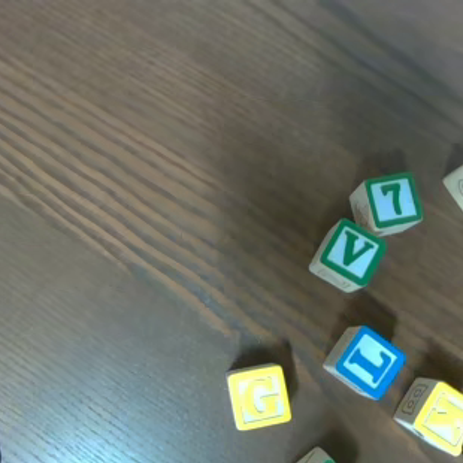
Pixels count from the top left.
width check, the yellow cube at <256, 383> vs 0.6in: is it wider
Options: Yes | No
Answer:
Yes
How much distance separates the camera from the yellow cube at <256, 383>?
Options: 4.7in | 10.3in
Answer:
10.3in
